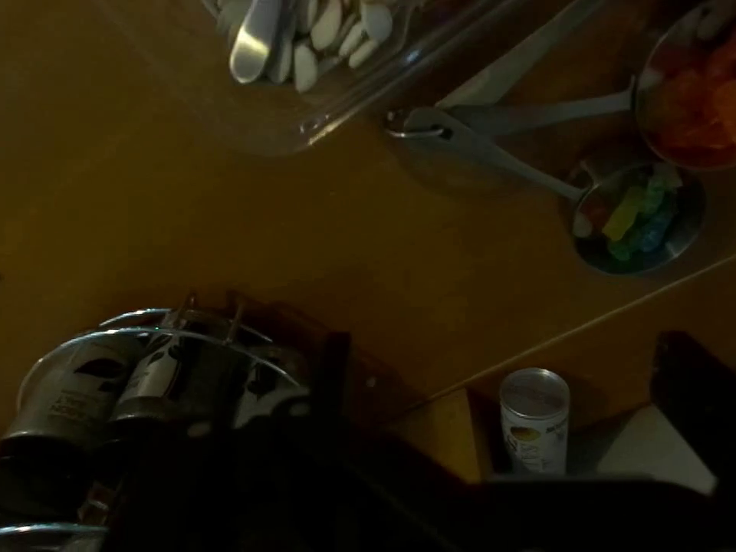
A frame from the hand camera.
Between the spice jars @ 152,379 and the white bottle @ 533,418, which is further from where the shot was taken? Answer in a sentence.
Of the white bottle @ 533,418 and the spice jars @ 152,379, the one with the larger depth is the white bottle.

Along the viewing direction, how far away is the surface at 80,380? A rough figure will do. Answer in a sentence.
From the viewpoint of this photo, the surface at 80,380 is 282 millimeters away.

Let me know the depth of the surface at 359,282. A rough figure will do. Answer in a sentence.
The distance from the camera to the surface at 359,282 is 313 millimeters.

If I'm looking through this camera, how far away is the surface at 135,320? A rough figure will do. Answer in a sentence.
The camera is separated from the surface at 135,320 by 322 millimeters.

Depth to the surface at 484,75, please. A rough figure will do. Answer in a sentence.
Along the camera's viewing axis, the surface at 484,75 is 211 millimeters out.

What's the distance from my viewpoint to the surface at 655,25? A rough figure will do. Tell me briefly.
The camera depth at the surface at 655,25 is 216 millimeters.

